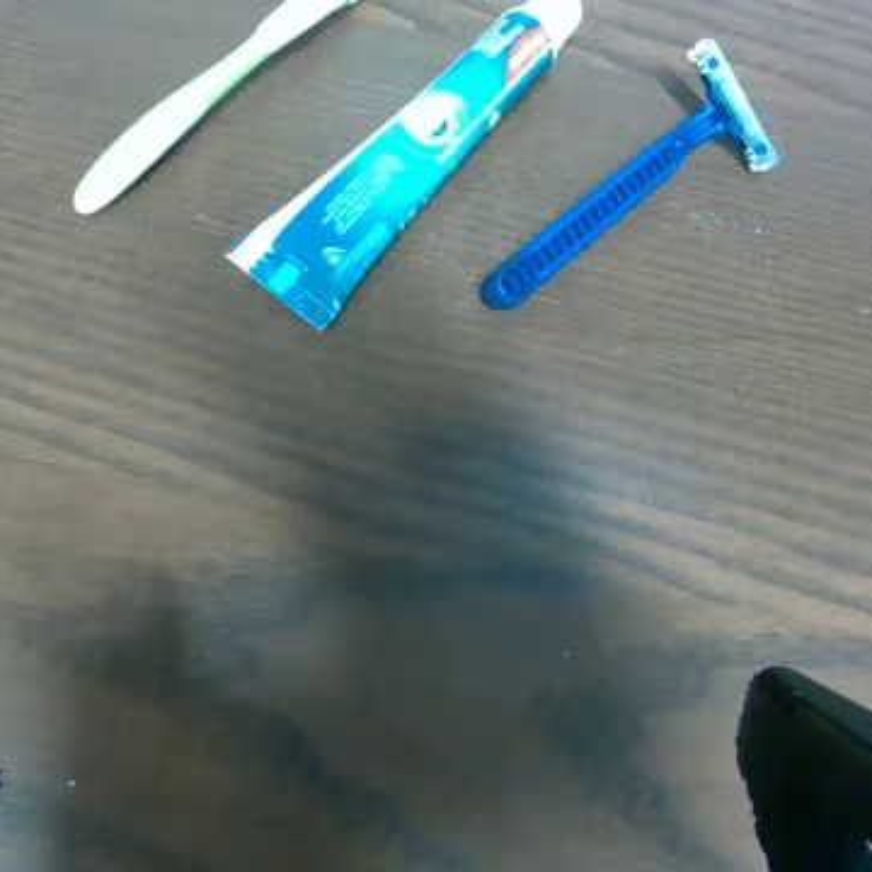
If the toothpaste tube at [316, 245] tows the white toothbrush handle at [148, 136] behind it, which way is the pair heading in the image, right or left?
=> Right.
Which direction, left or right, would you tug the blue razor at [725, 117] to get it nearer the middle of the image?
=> Left.
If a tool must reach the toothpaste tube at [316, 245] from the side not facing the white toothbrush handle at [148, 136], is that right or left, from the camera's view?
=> Right.
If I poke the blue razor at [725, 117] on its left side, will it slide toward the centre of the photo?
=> No.
